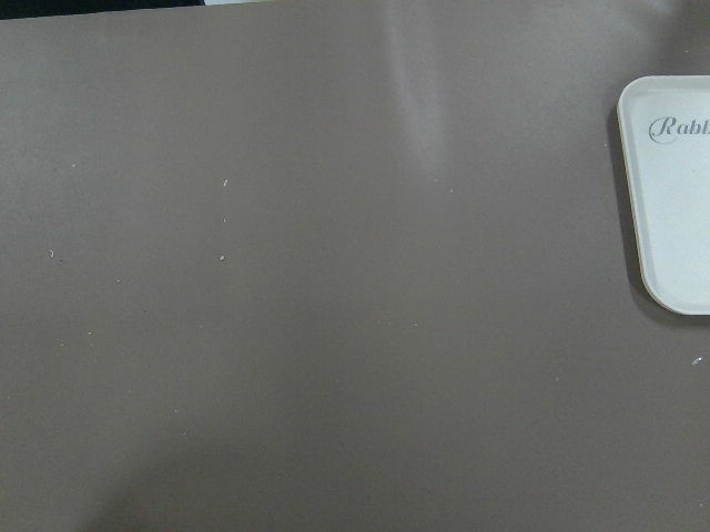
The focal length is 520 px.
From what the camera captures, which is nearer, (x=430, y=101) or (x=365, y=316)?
(x=365, y=316)

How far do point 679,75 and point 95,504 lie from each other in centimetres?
62.1

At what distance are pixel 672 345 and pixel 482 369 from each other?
0.506 feet

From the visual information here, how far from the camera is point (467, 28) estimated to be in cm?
50.5

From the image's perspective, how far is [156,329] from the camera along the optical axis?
0.436 metres

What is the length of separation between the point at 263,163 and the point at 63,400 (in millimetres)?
262

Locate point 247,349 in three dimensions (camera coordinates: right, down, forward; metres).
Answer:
(-0.089, 0.067, 0.428)

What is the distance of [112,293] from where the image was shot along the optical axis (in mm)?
447

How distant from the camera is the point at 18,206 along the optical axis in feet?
1.554

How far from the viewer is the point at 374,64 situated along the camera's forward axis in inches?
19.60

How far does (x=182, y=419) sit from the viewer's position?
0.414 meters

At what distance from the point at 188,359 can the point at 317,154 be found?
0.214 meters

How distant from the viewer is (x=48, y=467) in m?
0.408

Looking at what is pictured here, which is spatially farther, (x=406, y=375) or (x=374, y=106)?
(x=374, y=106)

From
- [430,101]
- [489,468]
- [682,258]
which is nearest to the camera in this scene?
[489,468]

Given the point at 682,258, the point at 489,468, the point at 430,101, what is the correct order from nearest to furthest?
the point at 489,468 → the point at 682,258 → the point at 430,101

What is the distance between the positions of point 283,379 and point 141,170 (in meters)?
0.237

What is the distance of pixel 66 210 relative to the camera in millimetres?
470

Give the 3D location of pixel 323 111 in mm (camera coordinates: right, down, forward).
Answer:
(-30, -149, 487)

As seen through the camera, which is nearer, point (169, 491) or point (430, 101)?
point (169, 491)

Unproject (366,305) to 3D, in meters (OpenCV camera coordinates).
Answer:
(0.009, 0.031, 0.433)

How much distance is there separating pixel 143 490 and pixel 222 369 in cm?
10.8

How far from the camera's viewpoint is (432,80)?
491mm
